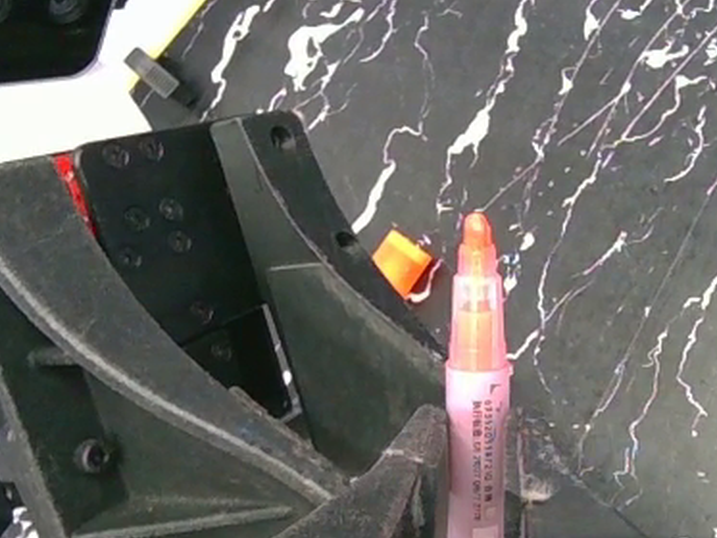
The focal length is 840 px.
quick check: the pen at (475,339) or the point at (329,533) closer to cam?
The point at (329,533)
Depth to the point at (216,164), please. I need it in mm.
226 mm
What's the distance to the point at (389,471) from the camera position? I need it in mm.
109 mm
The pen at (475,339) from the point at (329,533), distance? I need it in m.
0.06 m
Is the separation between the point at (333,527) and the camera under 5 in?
Yep
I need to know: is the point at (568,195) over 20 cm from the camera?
Yep
